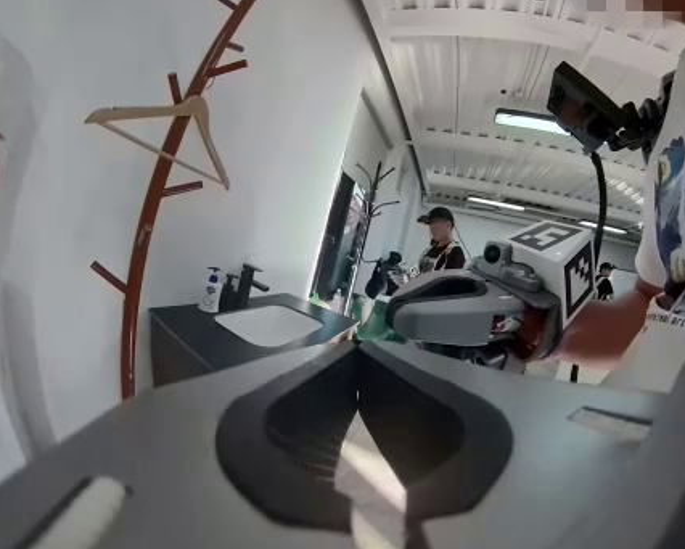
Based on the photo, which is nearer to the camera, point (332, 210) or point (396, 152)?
point (332, 210)

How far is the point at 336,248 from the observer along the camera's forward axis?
236.3 centimetres

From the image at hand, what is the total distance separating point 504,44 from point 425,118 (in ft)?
4.438

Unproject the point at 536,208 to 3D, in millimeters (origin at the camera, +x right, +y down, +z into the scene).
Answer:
(3314, -1004, 3345)

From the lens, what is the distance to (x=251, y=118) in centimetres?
82.9

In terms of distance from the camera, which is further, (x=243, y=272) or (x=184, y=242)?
(x=243, y=272)

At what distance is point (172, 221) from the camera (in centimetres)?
72.1

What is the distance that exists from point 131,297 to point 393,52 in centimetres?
211.5

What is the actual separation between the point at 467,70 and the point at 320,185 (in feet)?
5.223

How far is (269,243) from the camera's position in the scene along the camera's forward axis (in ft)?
3.926

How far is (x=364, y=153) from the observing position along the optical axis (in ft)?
7.242

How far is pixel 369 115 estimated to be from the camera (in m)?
2.054

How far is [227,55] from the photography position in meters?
0.613

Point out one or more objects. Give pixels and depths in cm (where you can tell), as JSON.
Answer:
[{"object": "hanger", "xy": [163, 123]}, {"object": "rack", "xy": [143, 234], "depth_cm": 42.0}]

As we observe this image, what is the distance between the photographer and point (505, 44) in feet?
3.295

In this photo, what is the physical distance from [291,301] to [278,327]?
322 mm

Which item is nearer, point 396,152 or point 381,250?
point 396,152

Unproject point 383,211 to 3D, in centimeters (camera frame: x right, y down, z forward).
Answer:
(52.3, -79.3, 298.8)
